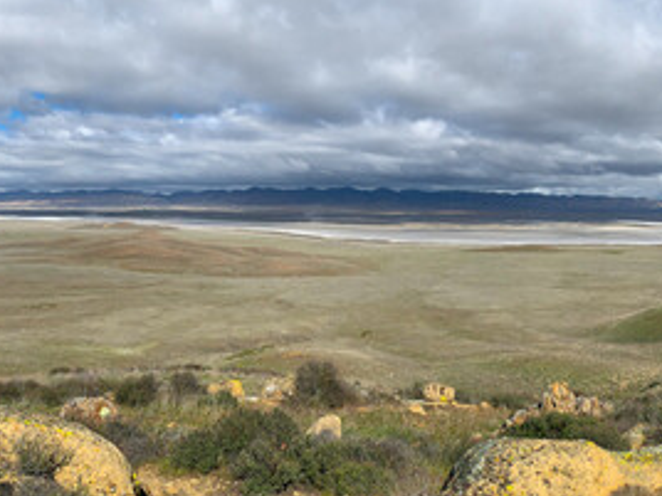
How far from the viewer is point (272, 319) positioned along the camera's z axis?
42938 mm

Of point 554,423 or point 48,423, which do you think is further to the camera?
point 554,423

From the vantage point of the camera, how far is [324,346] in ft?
104

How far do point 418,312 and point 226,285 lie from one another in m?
19.9

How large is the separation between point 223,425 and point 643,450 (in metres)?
5.22

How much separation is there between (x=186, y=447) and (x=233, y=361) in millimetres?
20685

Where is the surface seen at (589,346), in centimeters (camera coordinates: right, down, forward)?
(1191, 459, 3283)

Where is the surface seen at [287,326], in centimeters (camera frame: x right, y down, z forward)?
(-255, 459, 4050)

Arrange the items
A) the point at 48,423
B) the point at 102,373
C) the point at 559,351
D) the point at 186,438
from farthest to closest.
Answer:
the point at 559,351
the point at 102,373
the point at 186,438
the point at 48,423

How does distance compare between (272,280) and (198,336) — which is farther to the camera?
(272,280)

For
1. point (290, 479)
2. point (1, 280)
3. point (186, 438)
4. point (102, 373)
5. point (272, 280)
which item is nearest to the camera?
point (290, 479)

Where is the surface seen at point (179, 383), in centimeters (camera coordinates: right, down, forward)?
(-362, 322, 1651)

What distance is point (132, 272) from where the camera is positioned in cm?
6662

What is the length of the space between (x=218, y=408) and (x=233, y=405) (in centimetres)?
60

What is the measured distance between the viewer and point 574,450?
5.38 meters

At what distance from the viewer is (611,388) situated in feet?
76.3

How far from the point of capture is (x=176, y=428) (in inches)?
430

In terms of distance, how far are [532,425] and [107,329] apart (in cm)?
3155

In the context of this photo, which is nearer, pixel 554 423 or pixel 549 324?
pixel 554 423

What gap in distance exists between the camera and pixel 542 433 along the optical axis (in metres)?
9.27

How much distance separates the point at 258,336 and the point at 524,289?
30.7m

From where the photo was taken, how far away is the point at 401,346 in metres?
34.7

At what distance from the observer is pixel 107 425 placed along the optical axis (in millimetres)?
9701
